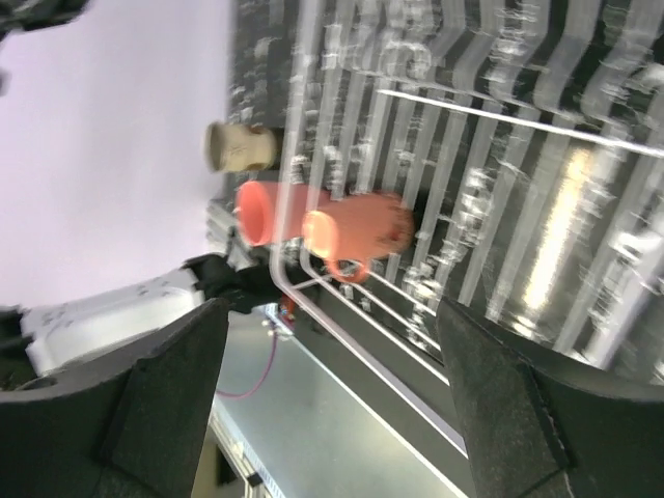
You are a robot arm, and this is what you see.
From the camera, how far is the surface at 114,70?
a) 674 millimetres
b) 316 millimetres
a) 674 millimetres
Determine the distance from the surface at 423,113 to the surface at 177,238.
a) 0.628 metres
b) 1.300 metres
a) 0.628 metres
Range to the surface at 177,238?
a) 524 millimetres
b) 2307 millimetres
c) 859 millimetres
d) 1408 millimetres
c) 859 millimetres
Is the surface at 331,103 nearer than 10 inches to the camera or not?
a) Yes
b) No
b) No
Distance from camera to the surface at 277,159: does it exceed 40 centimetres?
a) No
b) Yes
b) Yes
